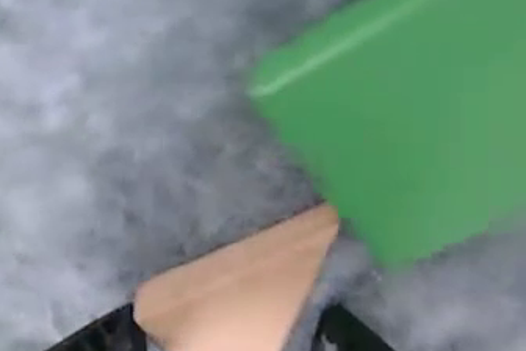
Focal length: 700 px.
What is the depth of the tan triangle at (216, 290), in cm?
11.0
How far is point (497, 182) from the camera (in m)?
0.09
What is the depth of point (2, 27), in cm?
9.1
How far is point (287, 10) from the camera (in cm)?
8.9
